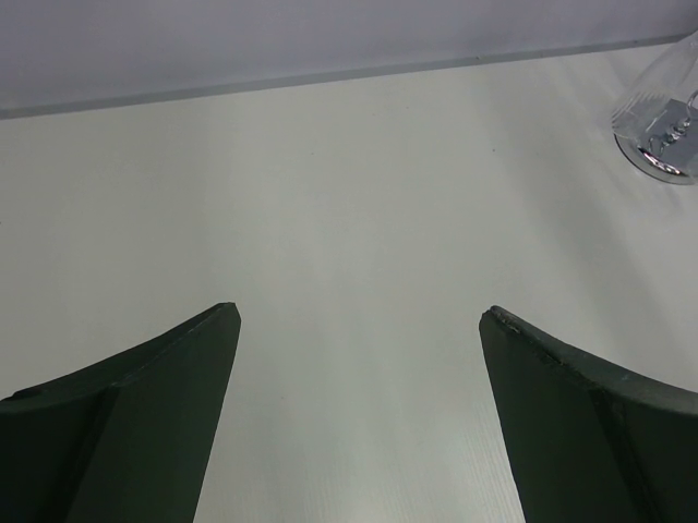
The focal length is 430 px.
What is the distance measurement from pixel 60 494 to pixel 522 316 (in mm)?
472

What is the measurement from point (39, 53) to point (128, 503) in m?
0.632

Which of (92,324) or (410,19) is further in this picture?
(410,19)

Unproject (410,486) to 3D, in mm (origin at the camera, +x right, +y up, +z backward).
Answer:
(52, -208, -393)

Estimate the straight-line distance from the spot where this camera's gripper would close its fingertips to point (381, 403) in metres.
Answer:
0.302

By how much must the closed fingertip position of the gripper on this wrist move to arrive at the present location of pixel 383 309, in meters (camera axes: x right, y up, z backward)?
(0.030, -0.033, -0.318)

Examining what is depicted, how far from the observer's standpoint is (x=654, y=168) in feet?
1.921

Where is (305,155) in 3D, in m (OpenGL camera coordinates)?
(-0.063, 0.139, -0.553)

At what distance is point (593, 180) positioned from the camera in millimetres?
569

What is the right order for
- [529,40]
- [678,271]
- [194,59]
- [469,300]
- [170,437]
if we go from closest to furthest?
[170,437]
[469,300]
[678,271]
[194,59]
[529,40]

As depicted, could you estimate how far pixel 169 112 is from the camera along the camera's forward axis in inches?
22.42

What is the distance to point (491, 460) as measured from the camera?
1.338 feet

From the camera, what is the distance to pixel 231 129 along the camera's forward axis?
56.5 cm

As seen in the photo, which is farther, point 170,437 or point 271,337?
point 271,337

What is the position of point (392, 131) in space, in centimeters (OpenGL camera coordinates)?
(5.1, 17.9, -58.2)

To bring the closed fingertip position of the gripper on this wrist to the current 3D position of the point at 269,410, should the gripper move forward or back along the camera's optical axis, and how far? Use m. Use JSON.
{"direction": "forward", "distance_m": 0.264}

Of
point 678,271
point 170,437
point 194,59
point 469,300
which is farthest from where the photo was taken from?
point 194,59

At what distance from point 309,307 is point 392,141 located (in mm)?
260

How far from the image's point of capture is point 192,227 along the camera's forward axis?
0.496 meters

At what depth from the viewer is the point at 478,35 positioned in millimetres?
649

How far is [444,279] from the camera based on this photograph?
489 millimetres

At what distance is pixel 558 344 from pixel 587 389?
0.028 metres

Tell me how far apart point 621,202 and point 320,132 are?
1.343 ft

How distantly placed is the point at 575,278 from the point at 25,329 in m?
0.604

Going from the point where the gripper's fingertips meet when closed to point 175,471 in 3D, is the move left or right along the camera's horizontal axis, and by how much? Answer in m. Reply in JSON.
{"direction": "left", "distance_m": 0.044}

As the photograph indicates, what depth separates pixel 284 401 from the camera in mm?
418

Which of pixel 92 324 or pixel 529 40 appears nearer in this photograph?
pixel 92 324
